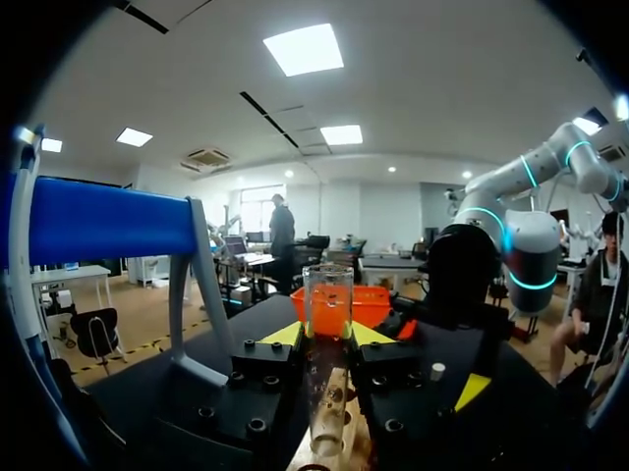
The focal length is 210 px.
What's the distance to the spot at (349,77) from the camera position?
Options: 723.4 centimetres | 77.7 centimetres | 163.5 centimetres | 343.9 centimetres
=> 163.5 centimetres
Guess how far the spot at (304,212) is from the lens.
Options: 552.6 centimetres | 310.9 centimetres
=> 552.6 centimetres
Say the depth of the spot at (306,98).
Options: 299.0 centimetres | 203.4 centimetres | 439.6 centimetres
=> 203.4 centimetres
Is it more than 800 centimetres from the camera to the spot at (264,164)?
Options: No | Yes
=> No
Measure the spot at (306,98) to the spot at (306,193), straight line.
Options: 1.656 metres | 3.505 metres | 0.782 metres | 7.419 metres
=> 3.505 metres
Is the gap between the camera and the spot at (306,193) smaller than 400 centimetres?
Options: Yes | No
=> No
